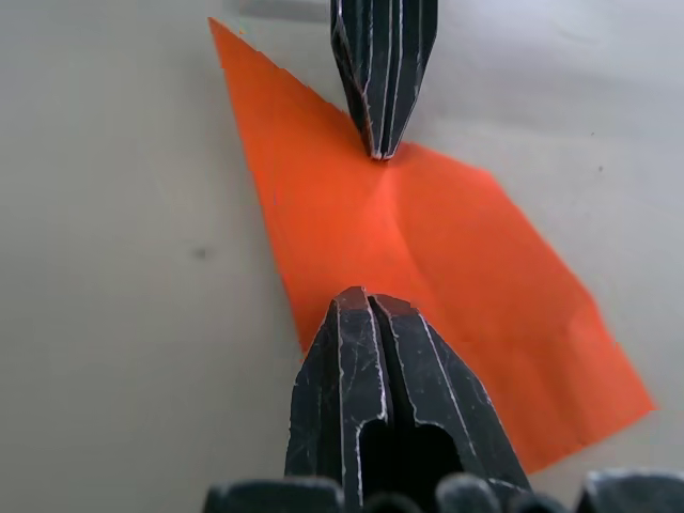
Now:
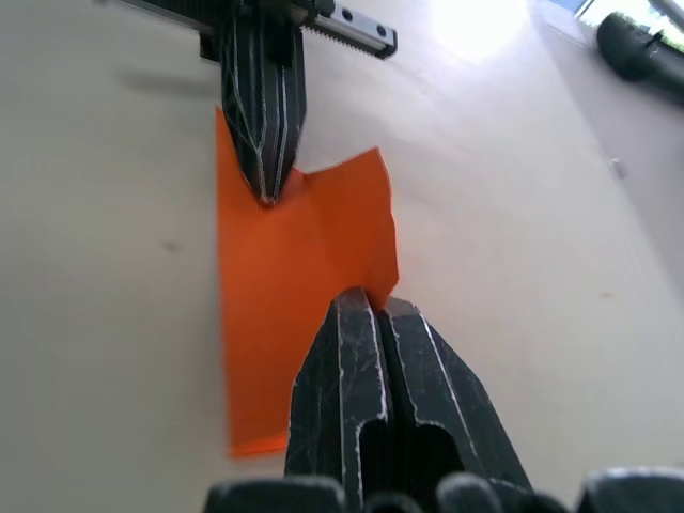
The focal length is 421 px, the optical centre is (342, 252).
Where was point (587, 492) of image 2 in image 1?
on the gripper
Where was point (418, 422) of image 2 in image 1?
on the gripper
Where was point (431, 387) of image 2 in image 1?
on the gripper
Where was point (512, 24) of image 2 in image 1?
out of view
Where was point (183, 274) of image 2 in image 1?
[237, 289]
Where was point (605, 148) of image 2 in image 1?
out of view
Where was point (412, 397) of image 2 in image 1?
on the gripper
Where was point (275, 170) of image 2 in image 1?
moved
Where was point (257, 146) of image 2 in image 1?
moved
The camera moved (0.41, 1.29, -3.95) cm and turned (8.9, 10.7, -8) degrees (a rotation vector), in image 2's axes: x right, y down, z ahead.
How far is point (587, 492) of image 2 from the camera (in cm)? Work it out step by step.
Match in image 1: it moves with the camera, so can't triangulate
Depth ≈ 4.8 cm
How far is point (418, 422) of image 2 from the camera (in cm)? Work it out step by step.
Match in image 1: it moves with the camera, so can't triangulate
Depth ≈ 5.9 cm
